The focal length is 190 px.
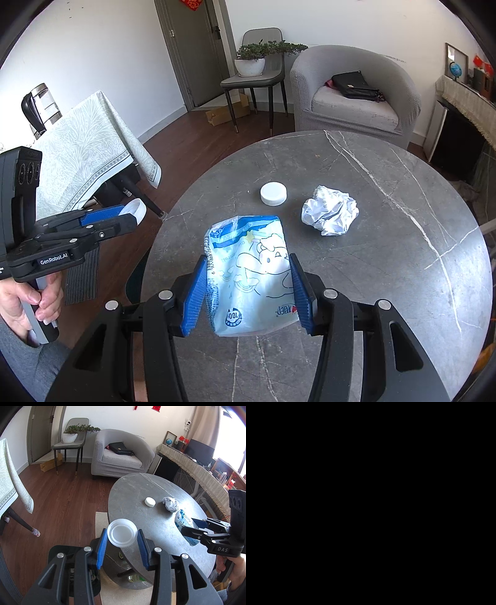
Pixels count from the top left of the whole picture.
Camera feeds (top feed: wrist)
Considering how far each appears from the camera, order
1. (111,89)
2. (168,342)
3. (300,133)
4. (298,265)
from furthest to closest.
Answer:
(111,89) → (300,133) → (298,265) → (168,342)

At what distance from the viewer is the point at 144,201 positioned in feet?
2.484

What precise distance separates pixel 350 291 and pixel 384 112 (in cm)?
98.4

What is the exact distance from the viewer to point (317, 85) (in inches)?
35.07

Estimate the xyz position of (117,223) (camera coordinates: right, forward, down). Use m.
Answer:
(-0.118, 0.144, 0.014)

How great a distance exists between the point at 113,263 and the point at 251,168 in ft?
3.228

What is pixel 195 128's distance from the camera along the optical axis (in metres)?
1.676

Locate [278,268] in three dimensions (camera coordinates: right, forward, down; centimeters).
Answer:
(1.8, 10.9, 3.6)

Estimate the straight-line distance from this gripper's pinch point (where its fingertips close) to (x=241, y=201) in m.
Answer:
0.112

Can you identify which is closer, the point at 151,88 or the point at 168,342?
the point at 168,342

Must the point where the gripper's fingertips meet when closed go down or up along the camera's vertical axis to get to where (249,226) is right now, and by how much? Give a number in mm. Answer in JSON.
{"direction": "up", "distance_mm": 25}

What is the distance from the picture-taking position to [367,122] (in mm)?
746

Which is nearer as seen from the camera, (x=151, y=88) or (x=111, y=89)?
(x=111, y=89)

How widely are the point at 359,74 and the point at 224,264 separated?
56.65 inches

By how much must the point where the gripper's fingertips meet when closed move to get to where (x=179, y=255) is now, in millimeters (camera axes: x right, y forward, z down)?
(-76, 67, 14)

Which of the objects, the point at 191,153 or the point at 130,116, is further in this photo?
the point at 130,116

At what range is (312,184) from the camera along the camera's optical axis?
0.758ft

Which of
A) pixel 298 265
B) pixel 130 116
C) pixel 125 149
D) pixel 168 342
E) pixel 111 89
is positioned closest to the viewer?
pixel 168 342

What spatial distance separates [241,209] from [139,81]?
6.905 ft

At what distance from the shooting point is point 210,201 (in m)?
0.240

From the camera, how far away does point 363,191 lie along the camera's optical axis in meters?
0.210

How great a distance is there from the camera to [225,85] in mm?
1136

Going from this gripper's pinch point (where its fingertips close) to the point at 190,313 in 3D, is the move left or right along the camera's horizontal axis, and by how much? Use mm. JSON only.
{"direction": "left", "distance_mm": 26}

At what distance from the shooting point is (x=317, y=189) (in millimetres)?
182

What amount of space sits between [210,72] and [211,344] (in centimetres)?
278.2

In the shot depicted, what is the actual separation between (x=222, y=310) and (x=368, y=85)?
1403mm

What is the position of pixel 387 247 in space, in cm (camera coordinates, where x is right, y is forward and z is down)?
(14.6, 15.7, 4.1)
